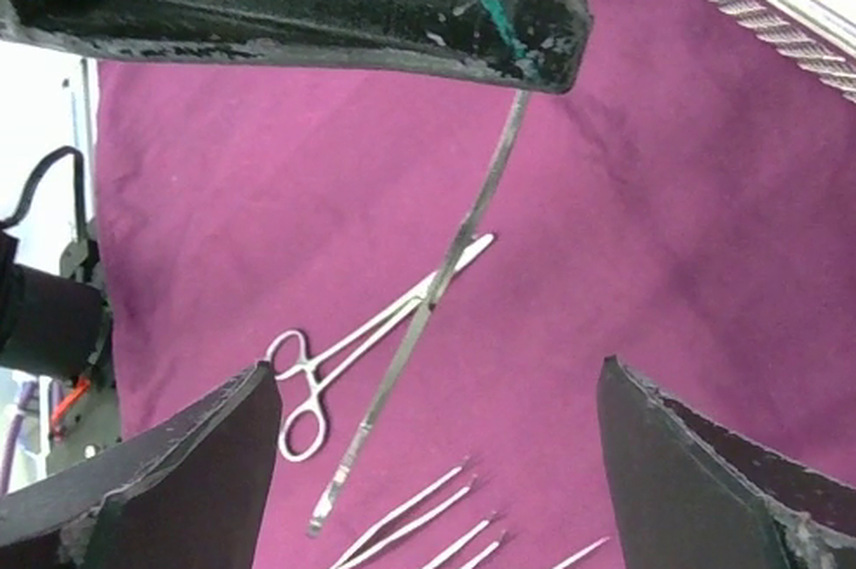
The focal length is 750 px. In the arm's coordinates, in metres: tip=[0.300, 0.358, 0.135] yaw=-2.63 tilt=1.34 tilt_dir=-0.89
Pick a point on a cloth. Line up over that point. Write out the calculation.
Cloth: at (742, 245)
Going straight down, the gripper lands at: (659, 467)
Error right in the picture ≈ 0.036 m
Error up in the picture ≈ 0.069 m
Picture right, in the arm's axes = (cos(yaw), sin(yaw)) = (cos(-2.63), sin(-2.63)) = (-0.872, -0.490)
Picture up, in the arm's axes = (-sin(yaw), cos(yaw)) = (0.490, -0.872)
Move = error right × picture right + error up × picture up = 0.036 × (-0.872, -0.490) + 0.069 × (0.490, -0.872) = (0.002, -0.078) m
Goal = tip + move = (0.300, 0.358) + (0.002, -0.078) = (0.302, 0.280) m
Distance to move = √(0.002² + (-0.078)²) = 0.078 m
Lined up already (within 0.02 m)? 0.078 ≥ 0.02, so no
